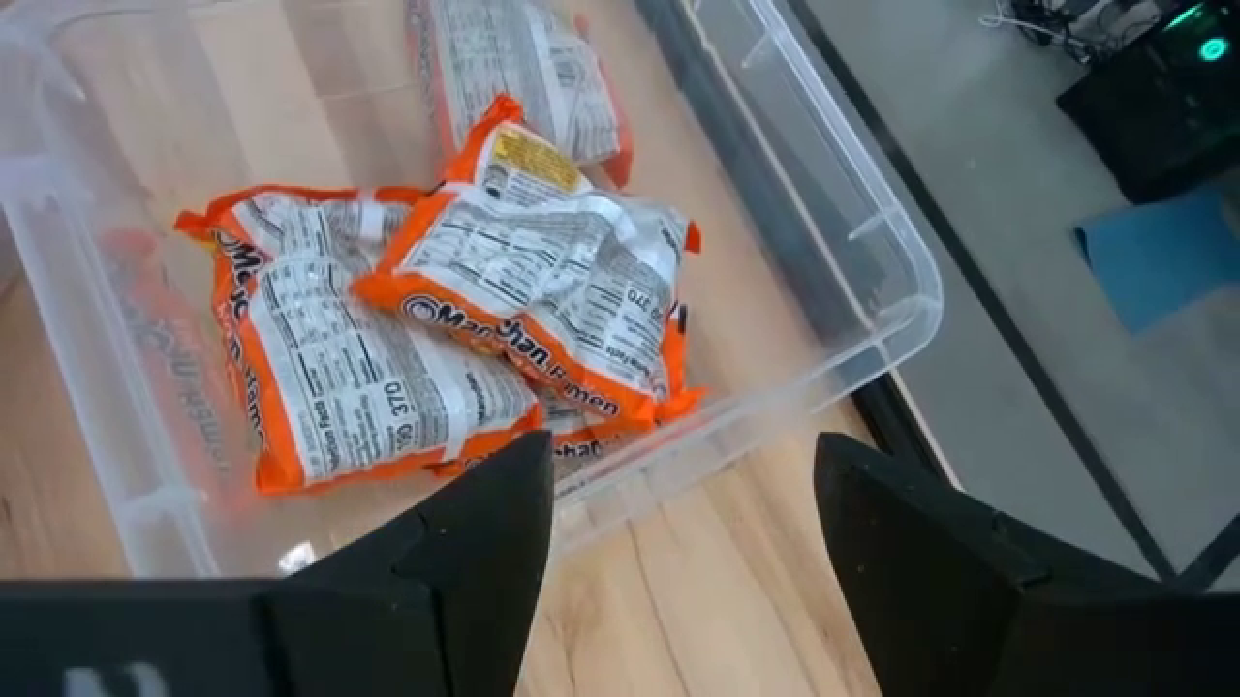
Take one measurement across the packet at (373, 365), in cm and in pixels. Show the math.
True size ≈ 10.7 cm
Opposite edges: (319, 191), (406, 472)
Size in the image = √((406 − 319)² + (472 − 191)²) = 294 px
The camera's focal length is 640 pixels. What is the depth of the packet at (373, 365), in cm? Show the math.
Depth = focal length × true size / size in the image = 640 × 10.7 / 294 = 23.3 cm
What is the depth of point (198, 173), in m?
0.313
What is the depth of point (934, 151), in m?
2.098
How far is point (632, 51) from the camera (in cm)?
44.2
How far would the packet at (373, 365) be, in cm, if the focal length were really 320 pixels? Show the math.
Depth = focal length × true size / size in the image = 320 × 10.7 / 294 = 11.6 cm
